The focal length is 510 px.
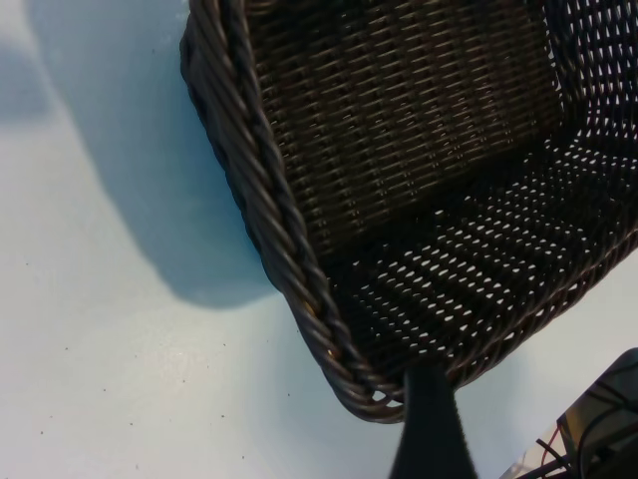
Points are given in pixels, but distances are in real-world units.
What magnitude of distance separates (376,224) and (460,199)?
43mm

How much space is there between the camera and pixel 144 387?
18.7cm

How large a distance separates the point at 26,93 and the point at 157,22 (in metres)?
0.048

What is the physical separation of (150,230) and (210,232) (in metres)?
0.022

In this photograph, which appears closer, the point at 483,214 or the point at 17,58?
the point at 17,58

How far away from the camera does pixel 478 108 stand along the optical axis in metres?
0.235

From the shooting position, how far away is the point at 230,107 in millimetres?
134

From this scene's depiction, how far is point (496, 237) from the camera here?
0.214m

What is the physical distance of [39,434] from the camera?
0.169 meters

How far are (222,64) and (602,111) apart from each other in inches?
7.71

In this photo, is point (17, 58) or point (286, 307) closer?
point (17, 58)

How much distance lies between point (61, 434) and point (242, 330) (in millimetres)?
70

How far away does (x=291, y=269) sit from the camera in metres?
0.146

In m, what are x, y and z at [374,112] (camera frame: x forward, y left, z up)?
(0.209, -0.020, 0.046)

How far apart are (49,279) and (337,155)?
0.110 meters

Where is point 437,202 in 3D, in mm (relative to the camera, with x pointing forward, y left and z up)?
(230, -50, 11)

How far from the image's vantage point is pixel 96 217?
0.562 feet

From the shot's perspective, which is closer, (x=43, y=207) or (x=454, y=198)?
(x=43, y=207)

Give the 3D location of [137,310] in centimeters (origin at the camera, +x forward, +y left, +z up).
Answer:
(18.2, 6.6, -3.0)

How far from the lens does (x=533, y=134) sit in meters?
0.252

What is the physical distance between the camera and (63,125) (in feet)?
0.534
